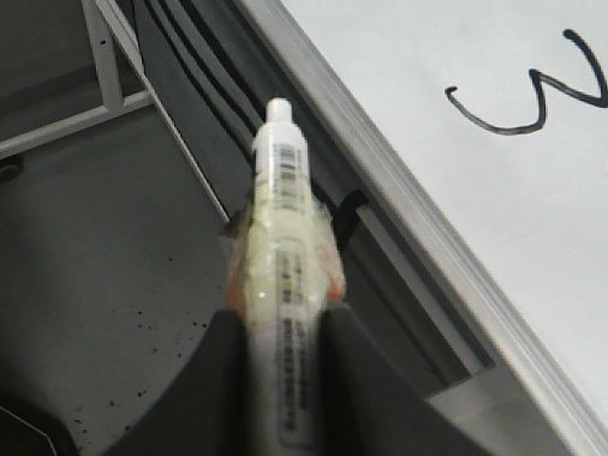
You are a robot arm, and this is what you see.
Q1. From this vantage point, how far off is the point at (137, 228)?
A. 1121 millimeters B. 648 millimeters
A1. A

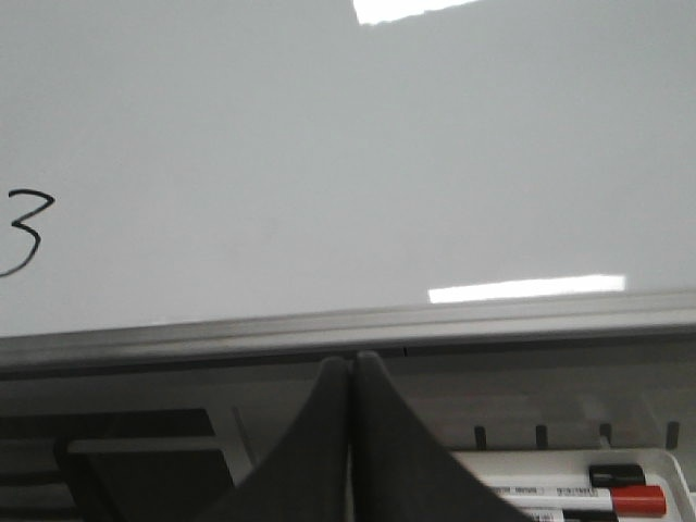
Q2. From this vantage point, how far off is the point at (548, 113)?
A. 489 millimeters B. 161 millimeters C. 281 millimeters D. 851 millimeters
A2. C

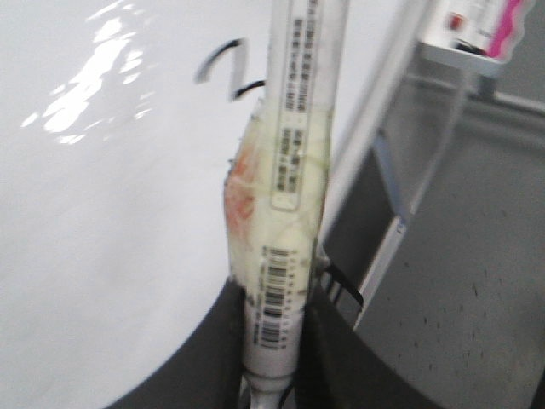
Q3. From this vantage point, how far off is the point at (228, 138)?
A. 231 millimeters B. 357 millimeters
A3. A

